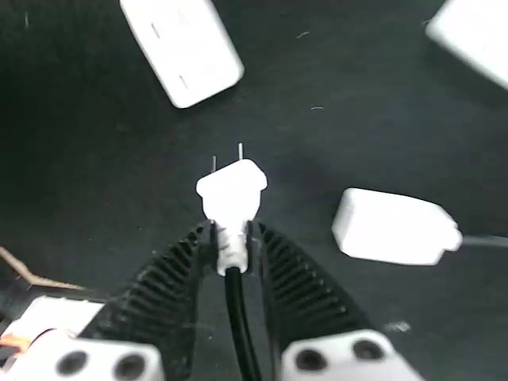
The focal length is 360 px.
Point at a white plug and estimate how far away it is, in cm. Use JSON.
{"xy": [382, 226], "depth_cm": 17.7}
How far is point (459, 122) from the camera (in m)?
0.166
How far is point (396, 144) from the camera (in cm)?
17.3
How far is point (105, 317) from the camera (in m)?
0.085
